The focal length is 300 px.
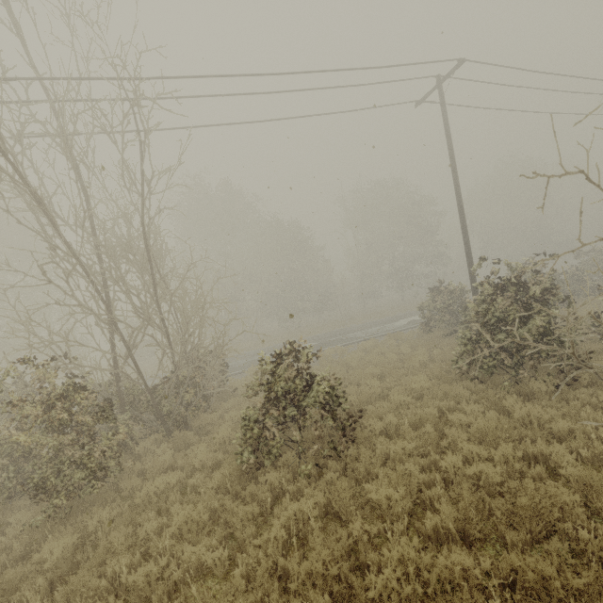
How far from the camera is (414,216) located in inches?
1366

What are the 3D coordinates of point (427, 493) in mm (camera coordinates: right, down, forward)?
(2197, 3349, 5266)

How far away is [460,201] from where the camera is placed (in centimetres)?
1362

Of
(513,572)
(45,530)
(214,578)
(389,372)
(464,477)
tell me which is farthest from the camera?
(389,372)

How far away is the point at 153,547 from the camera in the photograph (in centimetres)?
506

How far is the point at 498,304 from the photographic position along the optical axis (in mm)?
8672

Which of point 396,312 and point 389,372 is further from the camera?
point 396,312

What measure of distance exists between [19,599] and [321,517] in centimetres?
495

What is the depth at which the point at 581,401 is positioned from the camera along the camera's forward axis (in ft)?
23.5

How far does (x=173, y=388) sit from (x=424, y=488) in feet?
27.5

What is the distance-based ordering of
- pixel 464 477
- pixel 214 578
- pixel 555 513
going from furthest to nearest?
1. pixel 464 477
2. pixel 214 578
3. pixel 555 513

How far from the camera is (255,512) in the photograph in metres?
6.04

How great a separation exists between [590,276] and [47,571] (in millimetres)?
31640

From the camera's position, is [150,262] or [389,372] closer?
[150,262]

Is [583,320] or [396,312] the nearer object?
[583,320]

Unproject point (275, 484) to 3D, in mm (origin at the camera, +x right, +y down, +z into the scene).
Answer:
(-540, 3818, 6281)

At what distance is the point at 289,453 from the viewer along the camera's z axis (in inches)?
277

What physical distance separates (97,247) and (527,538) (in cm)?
1209
